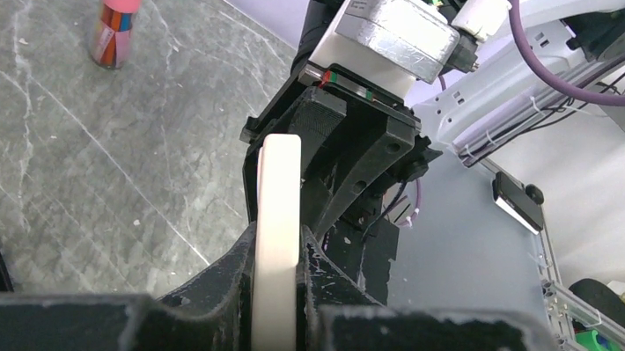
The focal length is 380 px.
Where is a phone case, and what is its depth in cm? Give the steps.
Location: (277, 175)
Opposite edges: (255, 254), (299, 256)
Size in pixels = √((299 - 255)² + (256 - 254)²) = 44 px
True size ≈ 1.2 cm
Depth = focal length · true size / size in pixels = 380 · 1.2 / 44 = 10.4 cm
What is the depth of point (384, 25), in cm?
15.0
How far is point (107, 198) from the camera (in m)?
0.409
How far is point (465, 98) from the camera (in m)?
0.483
